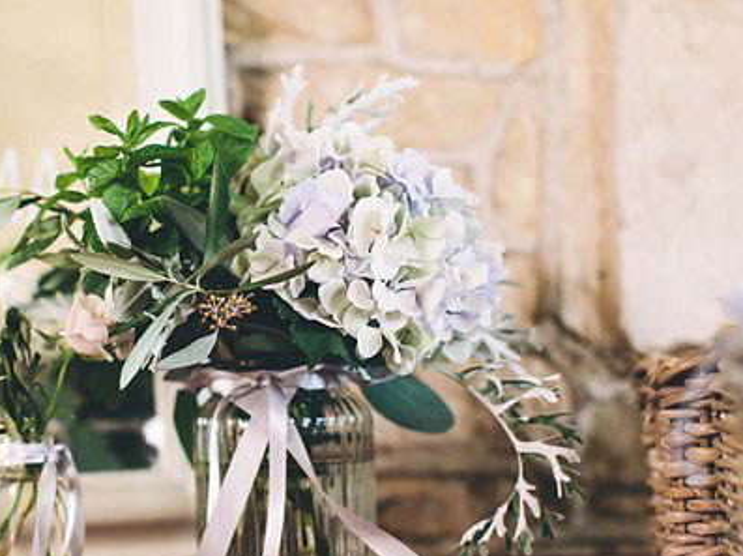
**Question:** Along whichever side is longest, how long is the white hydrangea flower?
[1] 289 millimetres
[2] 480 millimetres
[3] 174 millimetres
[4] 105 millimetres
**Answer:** 3

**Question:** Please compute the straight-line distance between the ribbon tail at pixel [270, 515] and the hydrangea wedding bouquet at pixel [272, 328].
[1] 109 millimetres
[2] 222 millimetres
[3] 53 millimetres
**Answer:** 1

